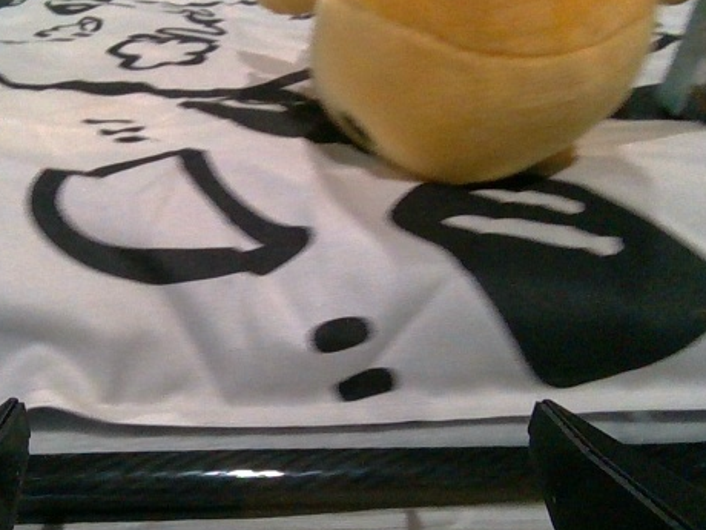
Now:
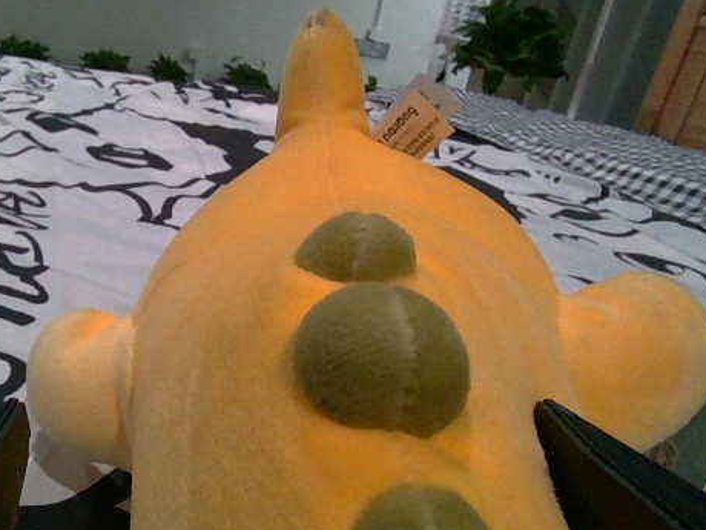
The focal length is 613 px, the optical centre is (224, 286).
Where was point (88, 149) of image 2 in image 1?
out of view
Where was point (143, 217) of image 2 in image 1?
hidden
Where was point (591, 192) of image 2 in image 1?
out of view
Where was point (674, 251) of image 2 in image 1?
out of view
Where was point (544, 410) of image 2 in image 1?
on the gripper
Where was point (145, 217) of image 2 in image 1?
hidden
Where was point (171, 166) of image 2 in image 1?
out of view
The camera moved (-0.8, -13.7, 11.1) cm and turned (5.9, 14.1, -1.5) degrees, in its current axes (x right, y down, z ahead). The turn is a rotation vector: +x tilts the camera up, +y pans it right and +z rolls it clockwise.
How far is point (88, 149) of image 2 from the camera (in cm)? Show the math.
Match in image 1: out of view, so can't triangulate
Estimated depth ≈ 62.9 cm
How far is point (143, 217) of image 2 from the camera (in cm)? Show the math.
Match in image 1: hidden, so can't triangulate
Estimated depth ≈ 46.1 cm
